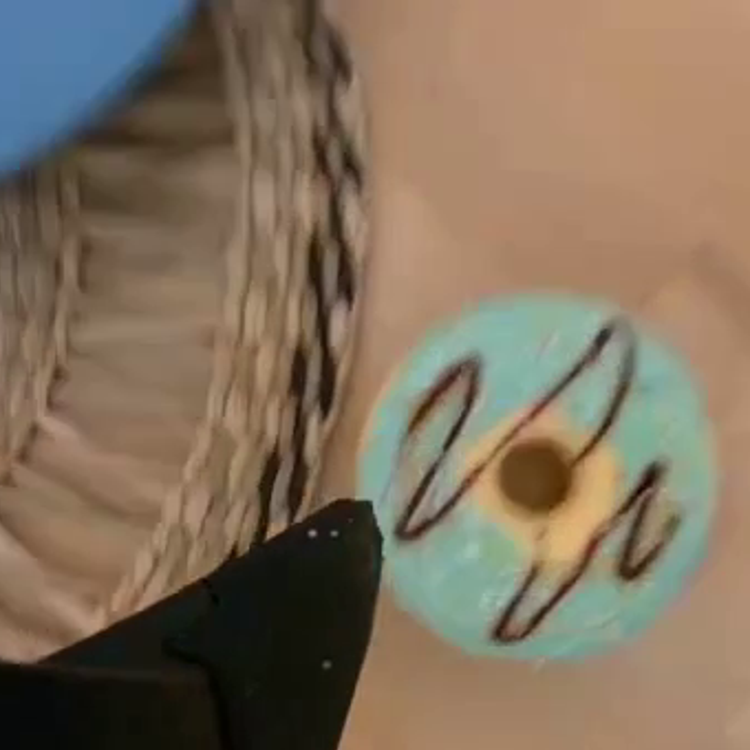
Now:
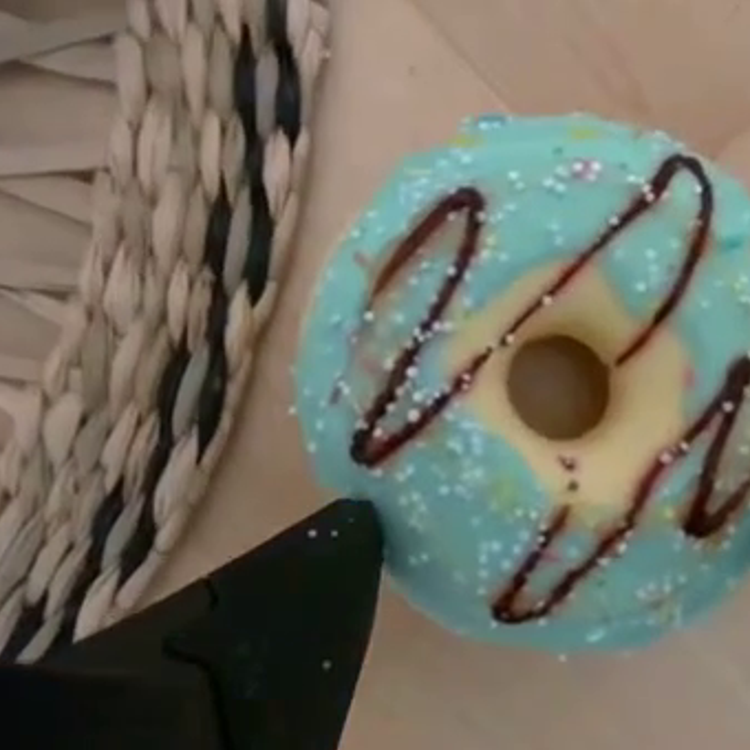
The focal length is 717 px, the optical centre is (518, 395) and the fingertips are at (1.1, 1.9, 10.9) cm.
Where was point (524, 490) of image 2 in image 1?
[510, 554]
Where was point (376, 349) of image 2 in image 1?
[412, 463]
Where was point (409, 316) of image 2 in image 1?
[433, 442]
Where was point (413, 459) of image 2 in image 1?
[438, 536]
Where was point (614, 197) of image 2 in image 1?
[566, 358]
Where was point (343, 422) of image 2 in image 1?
[390, 513]
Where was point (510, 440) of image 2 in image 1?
[499, 521]
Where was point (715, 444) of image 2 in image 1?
[638, 518]
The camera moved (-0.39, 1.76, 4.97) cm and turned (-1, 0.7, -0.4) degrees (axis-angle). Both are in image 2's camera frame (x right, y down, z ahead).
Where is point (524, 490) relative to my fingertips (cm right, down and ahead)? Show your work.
In image 1: (510, 554)
Lens distortion: small
Without the rotation = (510, 554) rotated by (1, -0.7, 0.4) degrees = (500, 541)
Parallax in y = 541 − 490 = 51 px
Pixels from centre = 541 − 395 = 146 px
Depth = (focal length × move down − pixels from centre × move ahead) / parallax = (717 × 1.76 − 146 × 4.97) / 51 = (1261.92 − 725.62) / 51 = 536.3 / 51 = 10.5 cm
Right of the camera = (x − centre x) × depth / focal length = (524 − 518) × 10.5 / 717 = 0.1 cm
Down from the camera = (y − centre y) × depth / focal length = (490 − 395) × 10.5 / 717 = 1.4 cm
From the fingertips = (right, down, depth) − fingertips = (0.1, 1.4, 10.5) − (1.1, 1.9, 10.9) = (-1.0, -0.5, -0.4) cm
Is that point where the fingertips would close? yes
